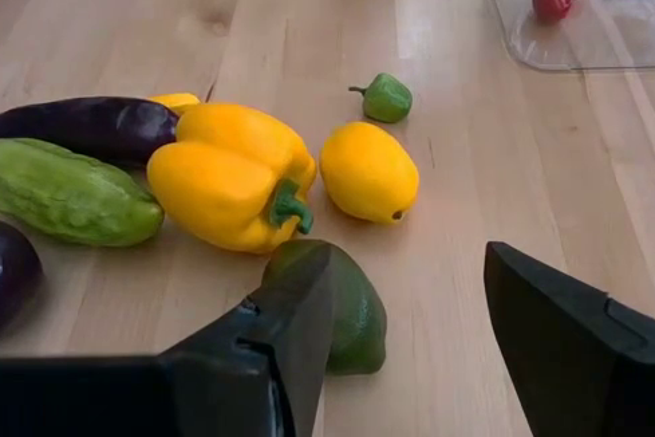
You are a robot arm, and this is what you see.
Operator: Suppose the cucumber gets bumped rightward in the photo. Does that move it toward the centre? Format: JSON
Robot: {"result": "yes"}
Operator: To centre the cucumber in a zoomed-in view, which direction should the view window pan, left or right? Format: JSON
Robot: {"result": "left"}
